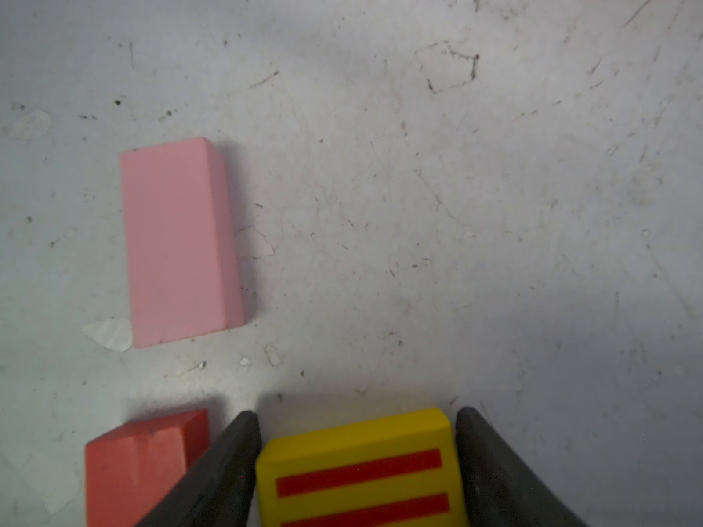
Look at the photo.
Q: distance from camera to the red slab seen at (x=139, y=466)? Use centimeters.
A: 8.7 cm
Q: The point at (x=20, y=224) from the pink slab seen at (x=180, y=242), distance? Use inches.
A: 2.8 in
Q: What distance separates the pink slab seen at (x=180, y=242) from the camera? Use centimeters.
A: 9.3 cm
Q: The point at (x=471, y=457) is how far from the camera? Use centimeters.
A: 8.4 cm
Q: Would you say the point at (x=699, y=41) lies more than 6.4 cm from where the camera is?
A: yes
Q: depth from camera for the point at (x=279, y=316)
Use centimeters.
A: 10.5 cm
